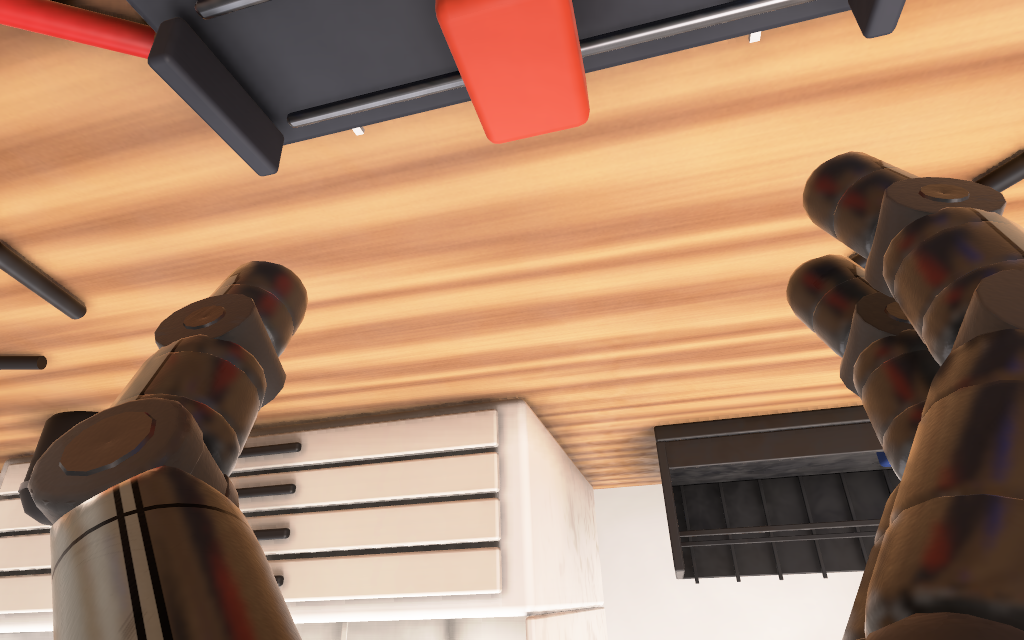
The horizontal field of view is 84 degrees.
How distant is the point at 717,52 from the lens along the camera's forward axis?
7.82 inches

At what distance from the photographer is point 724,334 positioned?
1.358ft

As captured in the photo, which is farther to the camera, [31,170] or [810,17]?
[31,170]

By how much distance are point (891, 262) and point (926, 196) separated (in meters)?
0.013

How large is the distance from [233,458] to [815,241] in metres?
0.308

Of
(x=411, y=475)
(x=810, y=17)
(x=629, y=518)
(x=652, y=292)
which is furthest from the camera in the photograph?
(x=629, y=518)

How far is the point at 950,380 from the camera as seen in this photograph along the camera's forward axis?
0.062 metres

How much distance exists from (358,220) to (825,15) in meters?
0.206

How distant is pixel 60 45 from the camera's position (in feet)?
0.616

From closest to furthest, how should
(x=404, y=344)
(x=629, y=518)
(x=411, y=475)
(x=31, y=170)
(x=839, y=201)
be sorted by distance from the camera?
(x=839, y=201), (x=31, y=170), (x=404, y=344), (x=411, y=475), (x=629, y=518)

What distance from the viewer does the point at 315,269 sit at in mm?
317

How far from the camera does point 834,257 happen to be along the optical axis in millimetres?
124

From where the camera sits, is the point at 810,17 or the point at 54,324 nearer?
the point at 810,17

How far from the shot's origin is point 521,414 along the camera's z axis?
20.23 inches

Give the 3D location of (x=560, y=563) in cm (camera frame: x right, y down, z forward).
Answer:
(4.9, 24.5, 57.0)

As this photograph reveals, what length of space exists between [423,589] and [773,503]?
0.580m

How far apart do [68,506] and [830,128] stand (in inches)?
10.53

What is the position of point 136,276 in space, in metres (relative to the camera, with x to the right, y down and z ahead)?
(-0.210, -0.024, 0.317)

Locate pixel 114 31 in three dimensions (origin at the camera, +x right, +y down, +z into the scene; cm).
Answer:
(-12.3, -8.9, 17.5)

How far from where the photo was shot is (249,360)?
0.341ft

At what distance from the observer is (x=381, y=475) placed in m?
0.513

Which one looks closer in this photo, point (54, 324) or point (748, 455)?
point (54, 324)

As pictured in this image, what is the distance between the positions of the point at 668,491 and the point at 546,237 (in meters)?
0.399
